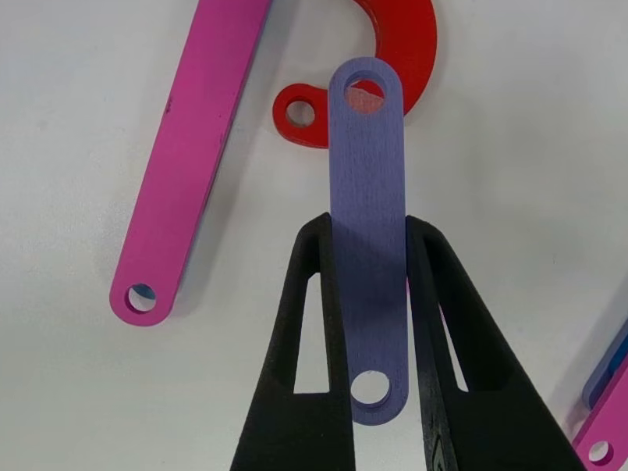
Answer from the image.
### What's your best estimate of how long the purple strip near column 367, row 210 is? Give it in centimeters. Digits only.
8.9

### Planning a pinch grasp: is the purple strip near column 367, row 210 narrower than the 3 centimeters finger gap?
yes

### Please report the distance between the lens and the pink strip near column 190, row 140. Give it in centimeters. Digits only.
15.5

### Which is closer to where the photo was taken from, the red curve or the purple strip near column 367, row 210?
purple strip

